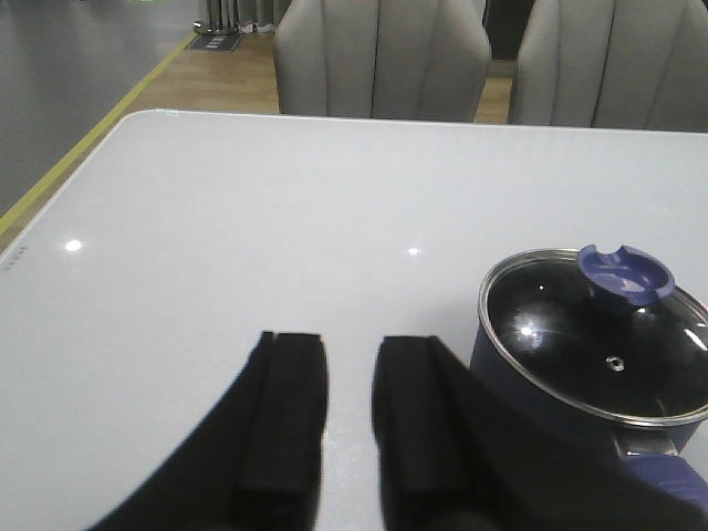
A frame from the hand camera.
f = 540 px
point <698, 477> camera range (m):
0.30
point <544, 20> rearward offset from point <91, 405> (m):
0.77
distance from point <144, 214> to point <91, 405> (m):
0.27
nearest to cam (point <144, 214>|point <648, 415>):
point <648, 415>
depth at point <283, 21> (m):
1.18
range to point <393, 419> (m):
0.09
